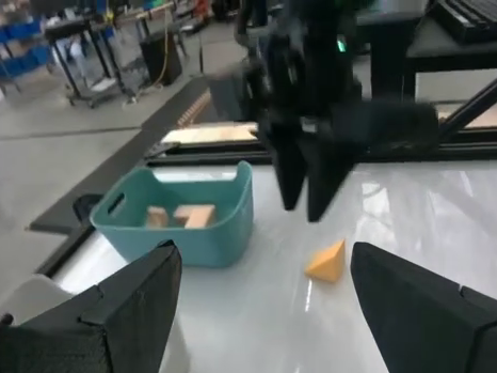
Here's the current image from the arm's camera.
Depth aside, aligning with the orange block at x=324, y=268 needs a move of 9.1 cm right and 16.1 cm down.
To be level with the teal bin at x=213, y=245, the gripper must still advance 28.4 cm.
The fingertips would come level with the orange block at x=324, y=268 after a forward move of 25.2 cm.
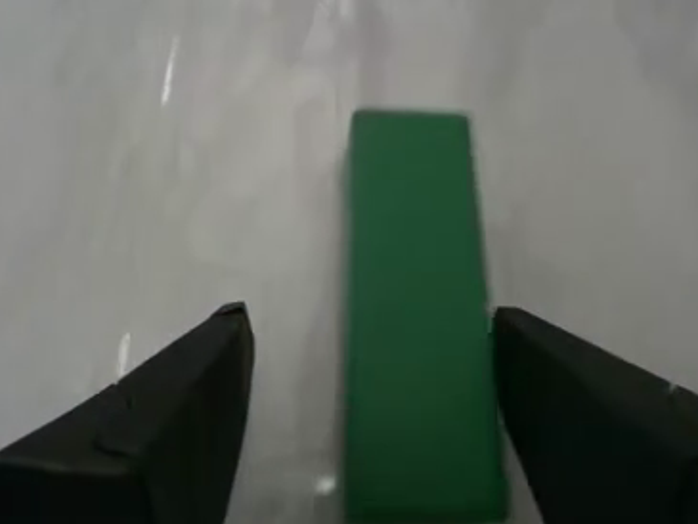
Depth aside, aligning with the green block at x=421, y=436 needs a move of 0.6 cm right and 1.1 cm down.
